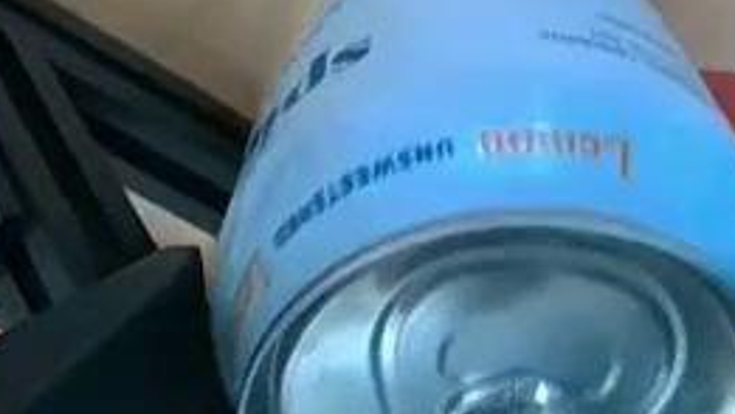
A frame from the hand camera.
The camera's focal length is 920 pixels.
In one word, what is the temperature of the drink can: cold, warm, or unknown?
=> Unknown
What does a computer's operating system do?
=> It manages the computer's hardware and lets other programs run.
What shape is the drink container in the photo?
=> A cylinder
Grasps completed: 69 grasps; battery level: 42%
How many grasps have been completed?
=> 69 grasps
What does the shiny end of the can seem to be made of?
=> It seems to be made of metal.
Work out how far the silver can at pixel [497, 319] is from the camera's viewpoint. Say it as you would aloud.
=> Eight centimetres.
